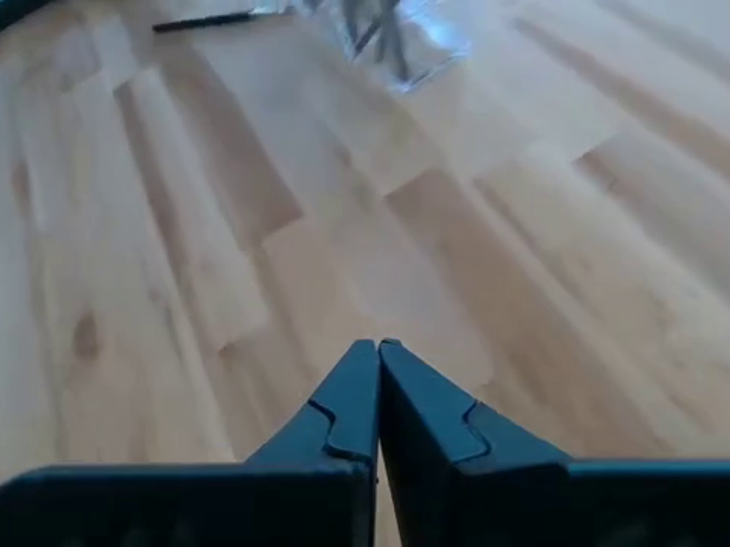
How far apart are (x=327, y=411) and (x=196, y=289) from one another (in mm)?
234

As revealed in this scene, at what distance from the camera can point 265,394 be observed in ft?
0.80

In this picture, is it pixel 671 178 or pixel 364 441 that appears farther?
pixel 671 178

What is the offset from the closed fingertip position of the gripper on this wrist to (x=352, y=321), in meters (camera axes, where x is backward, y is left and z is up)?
(-0.142, 0.011, -0.005)

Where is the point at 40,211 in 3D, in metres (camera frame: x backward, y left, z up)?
(-0.355, 0.244, 0.046)

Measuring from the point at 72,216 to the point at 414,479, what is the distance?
353mm

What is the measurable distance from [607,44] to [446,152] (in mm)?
114

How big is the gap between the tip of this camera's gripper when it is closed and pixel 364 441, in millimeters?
47

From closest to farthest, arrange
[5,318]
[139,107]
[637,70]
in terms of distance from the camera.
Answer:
1. [637,70]
2. [5,318]
3. [139,107]

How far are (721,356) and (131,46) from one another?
18.90 inches

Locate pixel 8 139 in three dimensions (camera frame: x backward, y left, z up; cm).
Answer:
(-41.1, 31.2, 11.8)

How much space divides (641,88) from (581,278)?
12.1cm

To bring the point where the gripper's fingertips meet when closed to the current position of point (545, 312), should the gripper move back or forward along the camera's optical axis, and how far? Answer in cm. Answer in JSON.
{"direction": "forward", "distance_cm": 12.1}

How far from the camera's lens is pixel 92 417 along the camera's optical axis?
0.26 meters

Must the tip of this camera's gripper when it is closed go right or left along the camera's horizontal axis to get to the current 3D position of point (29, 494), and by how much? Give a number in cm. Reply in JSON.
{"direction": "left", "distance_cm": 2.7}

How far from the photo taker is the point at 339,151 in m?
0.31

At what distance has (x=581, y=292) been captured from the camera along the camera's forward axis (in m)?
0.23

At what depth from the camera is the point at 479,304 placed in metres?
0.24

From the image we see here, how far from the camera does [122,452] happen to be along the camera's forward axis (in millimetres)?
248

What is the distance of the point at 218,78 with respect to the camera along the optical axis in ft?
1.23

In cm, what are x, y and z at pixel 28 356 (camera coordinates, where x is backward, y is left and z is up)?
(-29.3, 21.0, -5.2)

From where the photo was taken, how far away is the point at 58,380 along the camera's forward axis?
279 millimetres

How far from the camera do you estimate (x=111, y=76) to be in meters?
0.41

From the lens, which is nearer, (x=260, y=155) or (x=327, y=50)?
(x=260, y=155)

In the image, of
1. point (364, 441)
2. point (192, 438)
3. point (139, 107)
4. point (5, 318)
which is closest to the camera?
point (364, 441)

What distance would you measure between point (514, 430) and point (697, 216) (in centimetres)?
21.7
